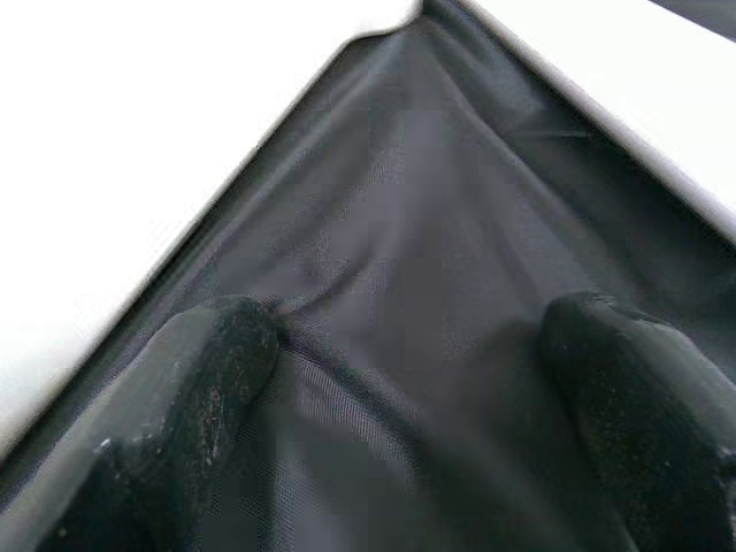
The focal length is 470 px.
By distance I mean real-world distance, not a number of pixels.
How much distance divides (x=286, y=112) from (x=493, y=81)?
6.3cm

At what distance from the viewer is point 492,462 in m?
0.086

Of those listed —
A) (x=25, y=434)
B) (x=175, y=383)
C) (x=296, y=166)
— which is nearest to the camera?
(x=175, y=383)

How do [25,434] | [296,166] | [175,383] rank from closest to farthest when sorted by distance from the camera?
[175,383] → [25,434] → [296,166]

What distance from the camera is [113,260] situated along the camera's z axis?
9.9 centimetres

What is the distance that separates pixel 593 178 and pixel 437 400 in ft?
0.246

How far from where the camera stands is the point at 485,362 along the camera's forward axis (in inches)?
3.86

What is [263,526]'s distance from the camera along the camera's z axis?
8.0 cm

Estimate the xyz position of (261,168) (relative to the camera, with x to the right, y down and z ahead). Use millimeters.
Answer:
(-27, -26, 119)

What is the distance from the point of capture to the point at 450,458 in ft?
0.285

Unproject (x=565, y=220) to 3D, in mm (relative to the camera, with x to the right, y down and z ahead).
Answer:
(50, -12, 118)

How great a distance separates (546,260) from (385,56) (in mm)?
85

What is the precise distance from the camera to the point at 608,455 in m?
0.075

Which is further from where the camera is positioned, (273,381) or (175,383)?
(273,381)

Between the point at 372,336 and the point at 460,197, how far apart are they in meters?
0.045

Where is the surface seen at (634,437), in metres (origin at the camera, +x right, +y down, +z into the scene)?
(0.039, 0.025, 0.068)

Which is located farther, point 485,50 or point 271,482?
point 485,50

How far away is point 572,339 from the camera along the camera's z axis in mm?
86

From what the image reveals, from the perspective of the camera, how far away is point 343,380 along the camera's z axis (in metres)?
0.096

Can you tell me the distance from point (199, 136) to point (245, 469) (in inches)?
2.95

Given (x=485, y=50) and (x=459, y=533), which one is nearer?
(x=459, y=533)

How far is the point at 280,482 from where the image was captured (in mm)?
86

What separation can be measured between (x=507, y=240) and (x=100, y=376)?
9.5cm
